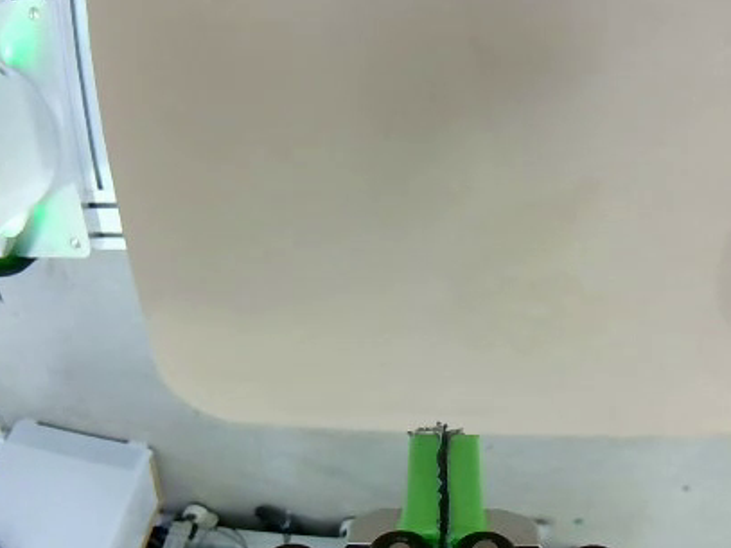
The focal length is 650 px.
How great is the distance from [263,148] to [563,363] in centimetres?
23.2

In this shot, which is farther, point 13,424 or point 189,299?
point 13,424

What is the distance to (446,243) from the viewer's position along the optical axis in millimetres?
374

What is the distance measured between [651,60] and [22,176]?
0.46 meters

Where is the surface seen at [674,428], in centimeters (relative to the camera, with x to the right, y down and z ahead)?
(22.3, 11.2, 42.8)

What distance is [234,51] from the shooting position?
0.33m

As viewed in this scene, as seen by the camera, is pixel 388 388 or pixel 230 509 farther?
pixel 230 509

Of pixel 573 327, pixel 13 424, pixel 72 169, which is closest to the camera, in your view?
pixel 573 327

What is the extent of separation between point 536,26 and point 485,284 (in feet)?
0.51

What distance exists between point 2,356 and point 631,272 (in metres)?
1.83

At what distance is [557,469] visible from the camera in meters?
1.68

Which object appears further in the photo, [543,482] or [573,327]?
[543,482]

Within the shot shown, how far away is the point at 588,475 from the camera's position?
1.69 meters

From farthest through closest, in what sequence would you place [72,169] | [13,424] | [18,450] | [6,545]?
1. [13,424]
2. [18,450]
3. [6,545]
4. [72,169]

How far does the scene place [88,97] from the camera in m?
0.51

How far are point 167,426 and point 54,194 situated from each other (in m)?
1.34

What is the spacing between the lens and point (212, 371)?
1.451 ft

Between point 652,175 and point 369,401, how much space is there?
23.8 cm

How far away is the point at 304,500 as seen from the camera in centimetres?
184.7

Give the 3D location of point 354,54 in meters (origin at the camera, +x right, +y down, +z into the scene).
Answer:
(-0.006, -0.113, 0.324)

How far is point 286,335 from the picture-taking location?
419 millimetres

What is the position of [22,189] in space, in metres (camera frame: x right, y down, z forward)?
(-0.284, -0.071, 0.487)

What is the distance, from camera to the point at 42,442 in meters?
1.73
